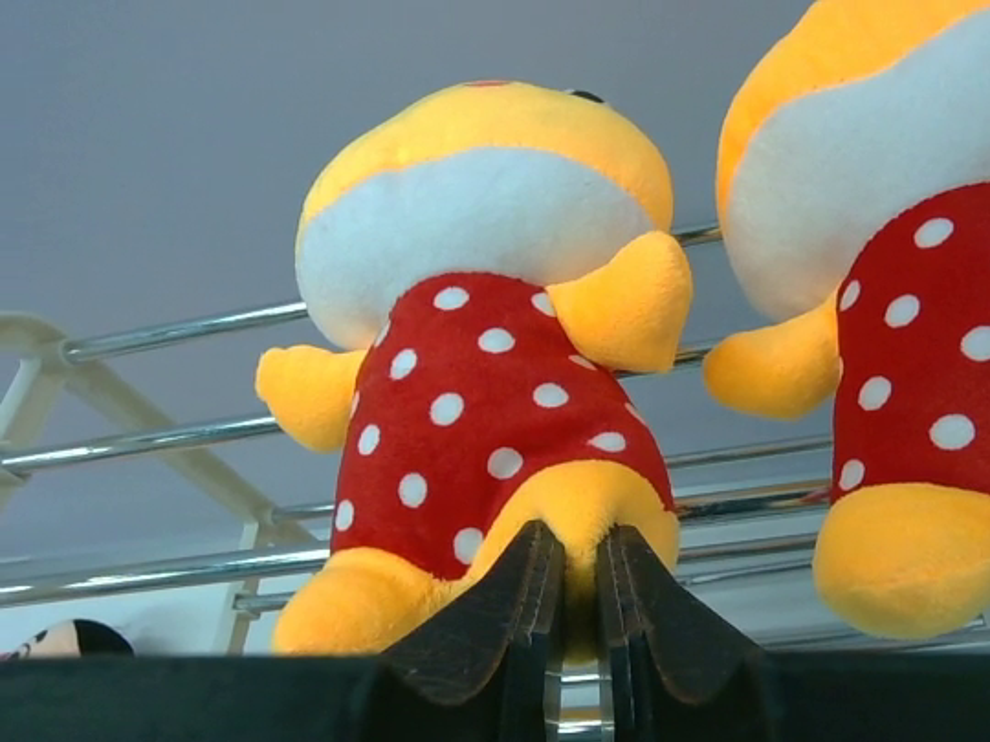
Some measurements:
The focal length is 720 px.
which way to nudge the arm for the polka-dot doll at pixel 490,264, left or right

left

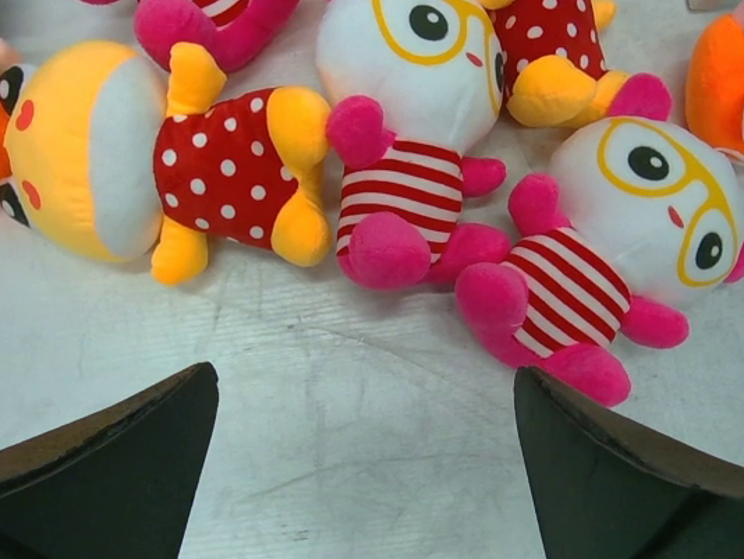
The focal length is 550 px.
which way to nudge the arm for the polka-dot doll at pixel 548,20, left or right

right

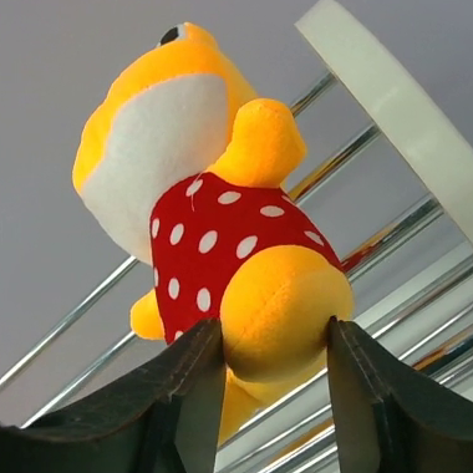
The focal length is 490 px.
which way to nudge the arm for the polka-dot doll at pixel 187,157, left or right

left

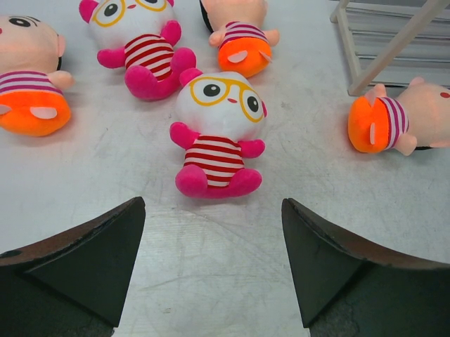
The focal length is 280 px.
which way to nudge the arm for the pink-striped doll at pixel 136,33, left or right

left

